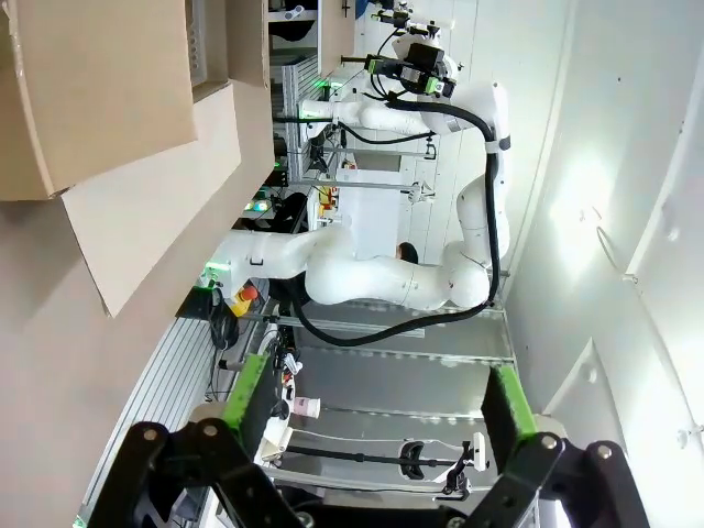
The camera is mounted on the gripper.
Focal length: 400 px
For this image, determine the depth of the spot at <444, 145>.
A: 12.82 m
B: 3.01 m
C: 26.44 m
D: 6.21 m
B: 3.01 m
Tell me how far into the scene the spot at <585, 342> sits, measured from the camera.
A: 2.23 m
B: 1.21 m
A: 2.23 m
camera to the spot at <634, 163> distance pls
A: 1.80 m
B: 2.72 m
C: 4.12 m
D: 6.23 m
A: 1.80 m
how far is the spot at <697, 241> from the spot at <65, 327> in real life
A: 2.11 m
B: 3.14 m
A: 2.11 m
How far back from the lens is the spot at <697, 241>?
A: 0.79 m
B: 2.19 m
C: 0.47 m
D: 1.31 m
D: 1.31 m
